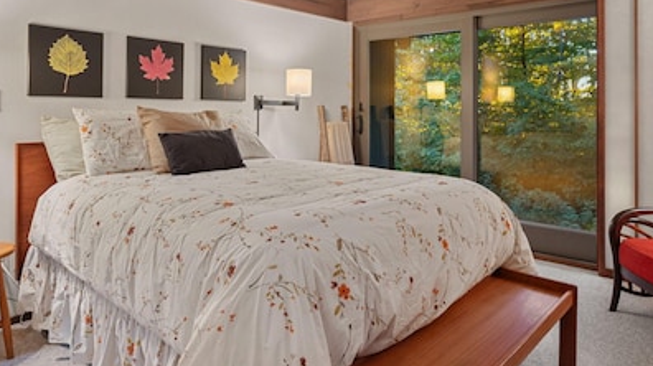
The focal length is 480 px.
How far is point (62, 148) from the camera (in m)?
2.834
